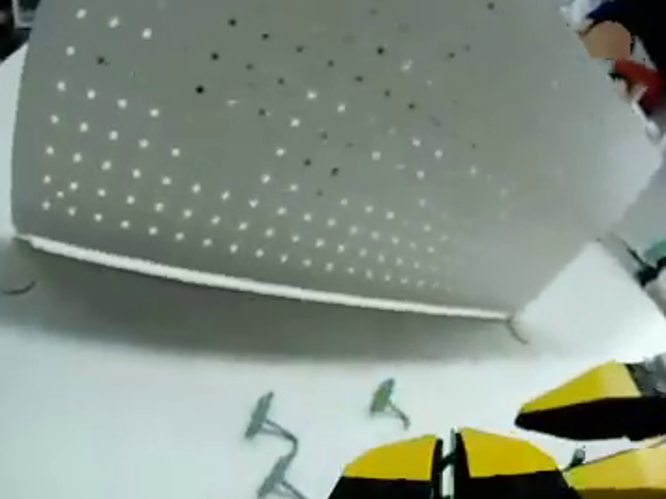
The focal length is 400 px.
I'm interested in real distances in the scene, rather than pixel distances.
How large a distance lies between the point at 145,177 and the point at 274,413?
21.0cm

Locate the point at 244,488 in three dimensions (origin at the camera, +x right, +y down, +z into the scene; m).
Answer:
(-0.074, 0.167, 0.245)

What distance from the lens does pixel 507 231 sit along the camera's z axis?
44.6 centimetres

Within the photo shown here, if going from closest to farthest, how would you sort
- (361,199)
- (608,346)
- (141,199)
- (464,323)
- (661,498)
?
(661,498) → (141,199) → (361,199) → (464,323) → (608,346)

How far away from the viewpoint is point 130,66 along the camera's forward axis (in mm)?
222

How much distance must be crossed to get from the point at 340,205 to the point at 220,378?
0.181 meters

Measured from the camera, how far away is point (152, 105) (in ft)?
0.808

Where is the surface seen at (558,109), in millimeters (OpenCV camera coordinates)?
(213, -140, 328)

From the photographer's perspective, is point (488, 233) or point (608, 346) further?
point (608, 346)

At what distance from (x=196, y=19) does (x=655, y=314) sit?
1900mm

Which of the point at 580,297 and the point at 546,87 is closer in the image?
the point at 546,87

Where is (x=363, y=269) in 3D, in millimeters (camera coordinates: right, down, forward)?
(32, 21, 424)

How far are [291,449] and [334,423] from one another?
5.3cm

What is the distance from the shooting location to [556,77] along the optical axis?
0.983 feet

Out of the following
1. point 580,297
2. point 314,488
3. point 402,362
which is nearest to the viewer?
point 314,488

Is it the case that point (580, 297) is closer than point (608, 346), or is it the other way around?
point (608, 346)

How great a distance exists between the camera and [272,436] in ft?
0.952

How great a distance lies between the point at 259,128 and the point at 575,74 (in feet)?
0.945

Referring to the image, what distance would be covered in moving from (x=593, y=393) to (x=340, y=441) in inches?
9.79

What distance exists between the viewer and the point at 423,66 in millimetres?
274

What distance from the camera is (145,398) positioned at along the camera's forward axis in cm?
26.1

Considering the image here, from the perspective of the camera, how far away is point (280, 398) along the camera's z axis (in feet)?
1.056

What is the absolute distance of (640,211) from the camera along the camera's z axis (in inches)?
150.15
